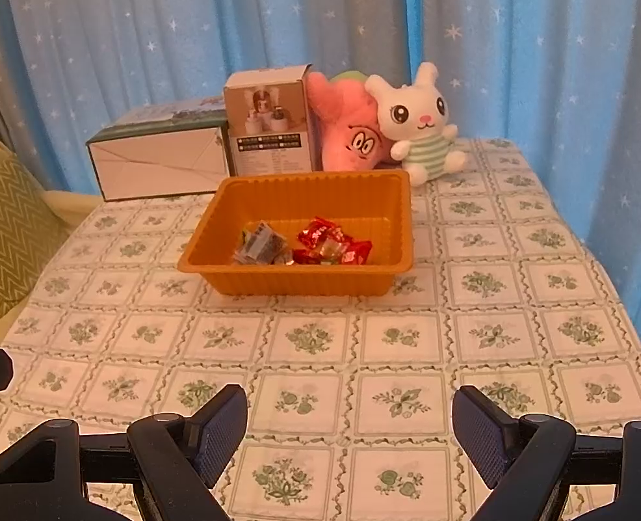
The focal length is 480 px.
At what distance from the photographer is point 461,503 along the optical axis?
1.150 feet

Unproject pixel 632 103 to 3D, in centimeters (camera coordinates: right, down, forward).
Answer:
(62.0, -32.5, 79.7)

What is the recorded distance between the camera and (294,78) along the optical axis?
74.8cm

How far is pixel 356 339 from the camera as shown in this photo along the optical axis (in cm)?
52.3

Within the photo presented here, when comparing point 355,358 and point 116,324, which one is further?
point 116,324

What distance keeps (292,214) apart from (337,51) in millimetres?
453

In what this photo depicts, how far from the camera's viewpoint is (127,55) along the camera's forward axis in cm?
114.3

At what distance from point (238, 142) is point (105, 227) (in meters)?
0.275

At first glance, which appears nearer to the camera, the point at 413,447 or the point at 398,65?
the point at 413,447

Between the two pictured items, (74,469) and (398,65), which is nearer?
(74,469)

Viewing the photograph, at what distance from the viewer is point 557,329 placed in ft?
1.609

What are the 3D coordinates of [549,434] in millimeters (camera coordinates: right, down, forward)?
(41, 32, 78)

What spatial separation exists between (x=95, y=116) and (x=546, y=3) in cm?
124.6

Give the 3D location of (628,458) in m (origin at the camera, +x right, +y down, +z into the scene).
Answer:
(0.052, 0.033, 0.065)

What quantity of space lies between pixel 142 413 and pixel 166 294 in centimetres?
19.5

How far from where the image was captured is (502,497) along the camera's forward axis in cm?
6.1

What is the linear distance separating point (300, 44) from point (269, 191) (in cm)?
47.7

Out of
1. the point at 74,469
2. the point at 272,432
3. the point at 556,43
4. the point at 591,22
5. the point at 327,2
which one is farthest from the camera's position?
the point at 327,2

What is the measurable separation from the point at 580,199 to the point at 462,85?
385 mm

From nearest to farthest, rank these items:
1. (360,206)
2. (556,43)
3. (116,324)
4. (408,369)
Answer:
(408,369)
(116,324)
(360,206)
(556,43)

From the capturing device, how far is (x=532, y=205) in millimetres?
691

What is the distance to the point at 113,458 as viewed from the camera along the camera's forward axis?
0.080 meters

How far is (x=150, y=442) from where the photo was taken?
0.080 meters
